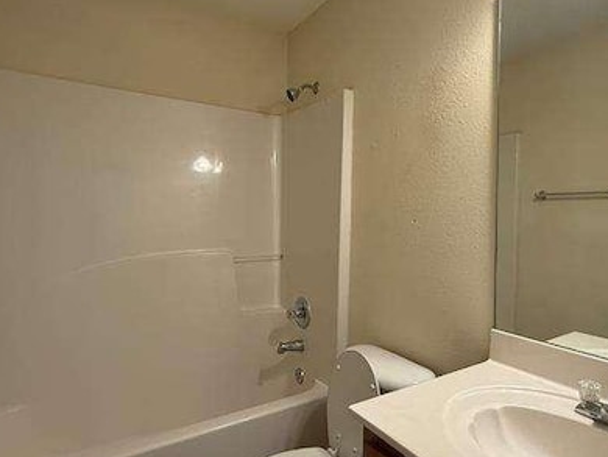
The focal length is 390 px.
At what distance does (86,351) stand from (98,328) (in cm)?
11

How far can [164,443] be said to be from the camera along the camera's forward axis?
5.15 feet

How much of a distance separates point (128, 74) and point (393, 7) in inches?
53.9

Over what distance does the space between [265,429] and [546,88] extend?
165 centimetres

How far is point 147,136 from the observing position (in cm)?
216

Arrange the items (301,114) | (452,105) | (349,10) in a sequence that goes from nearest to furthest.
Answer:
1. (452,105)
2. (349,10)
3. (301,114)

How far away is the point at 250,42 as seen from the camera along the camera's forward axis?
238cm

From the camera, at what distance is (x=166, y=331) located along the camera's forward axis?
2.16 meters

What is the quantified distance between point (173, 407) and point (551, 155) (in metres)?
2.08

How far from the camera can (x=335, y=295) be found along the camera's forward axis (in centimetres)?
181

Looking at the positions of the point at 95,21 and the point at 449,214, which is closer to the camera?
the point at 449,214

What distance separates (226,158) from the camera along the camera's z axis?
2.33 m

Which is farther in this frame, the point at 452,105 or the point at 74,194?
the point at 74,194

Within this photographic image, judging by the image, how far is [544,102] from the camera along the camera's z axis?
3.23ft

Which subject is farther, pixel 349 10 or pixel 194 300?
pixel 194 300

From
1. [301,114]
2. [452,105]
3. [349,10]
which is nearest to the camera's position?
[452,105]

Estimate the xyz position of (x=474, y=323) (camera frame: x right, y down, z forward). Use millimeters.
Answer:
(545, 301, 1144)

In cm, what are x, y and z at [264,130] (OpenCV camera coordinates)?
(-20, -59, 242)

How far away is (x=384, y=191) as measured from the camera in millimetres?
1550

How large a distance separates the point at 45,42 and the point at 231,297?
1.45 metres

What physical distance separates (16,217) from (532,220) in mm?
2076

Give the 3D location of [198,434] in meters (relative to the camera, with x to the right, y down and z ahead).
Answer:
(-0.37, 0.79, 1.61)

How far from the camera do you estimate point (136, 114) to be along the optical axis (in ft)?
7.01
